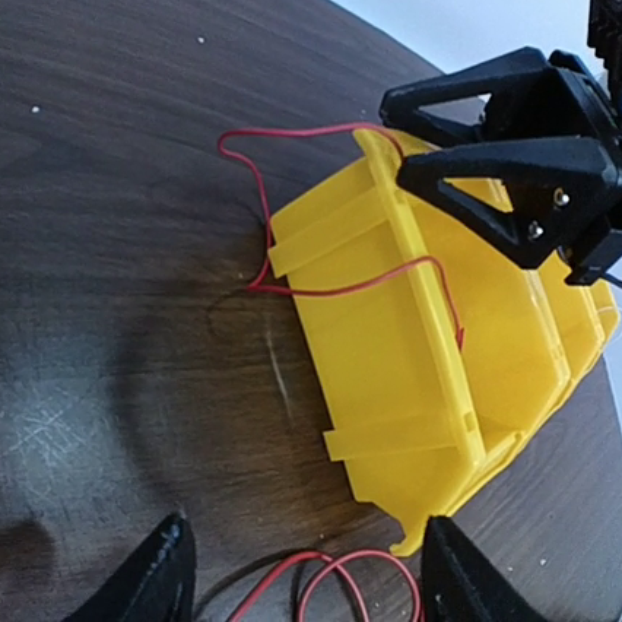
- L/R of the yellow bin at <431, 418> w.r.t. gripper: right
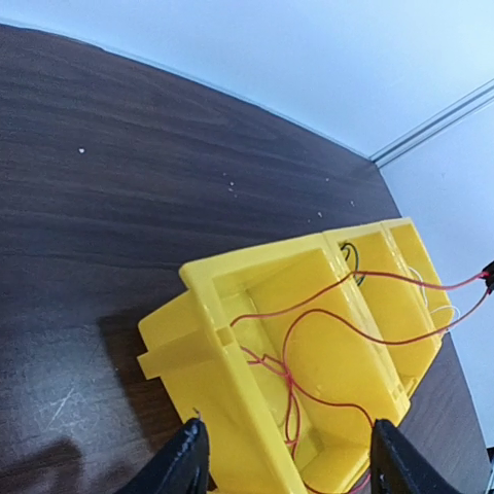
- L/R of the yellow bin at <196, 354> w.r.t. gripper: left
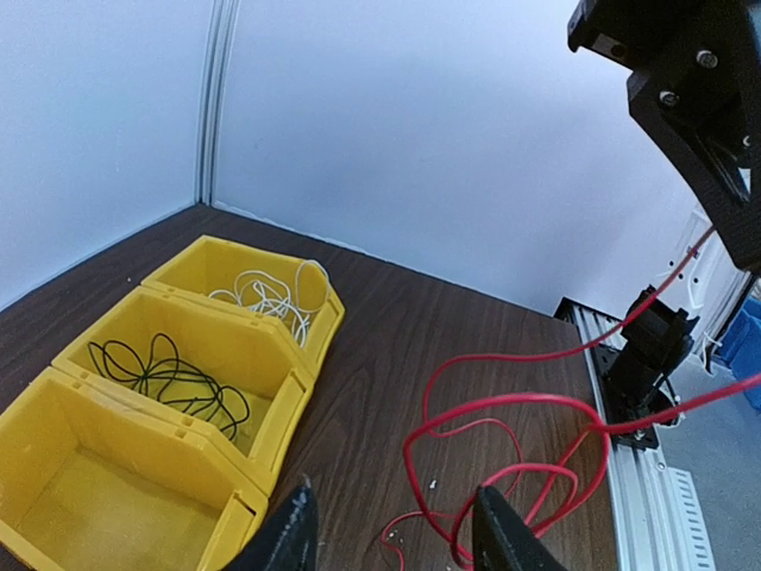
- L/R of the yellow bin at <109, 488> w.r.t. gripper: left
